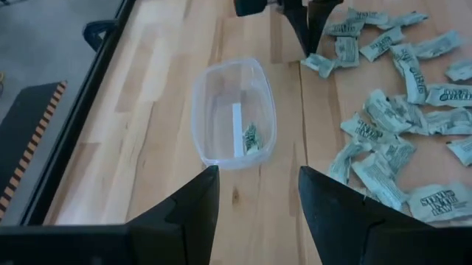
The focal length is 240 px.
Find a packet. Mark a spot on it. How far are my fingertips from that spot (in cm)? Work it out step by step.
Where the fingertips would meet: at (260, 177), depth ≈ 11.0 cm
Packet: at (439, 202), depth ≈ 21.8 cm
Ahead = object depth − fingertip depth = 21.8 − 11.0 = 10.8 cm
Right of the fingertips ≈ 17.6 cm
Down from the fingertips ≈ 4.3 cm
Straight-line distance = √(ahead² + right² + down²) = √(10.8² + 17.6² + 4.3²) = 21.1 cm
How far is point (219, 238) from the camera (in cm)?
25.8
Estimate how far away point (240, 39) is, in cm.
39.5
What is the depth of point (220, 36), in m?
0.411
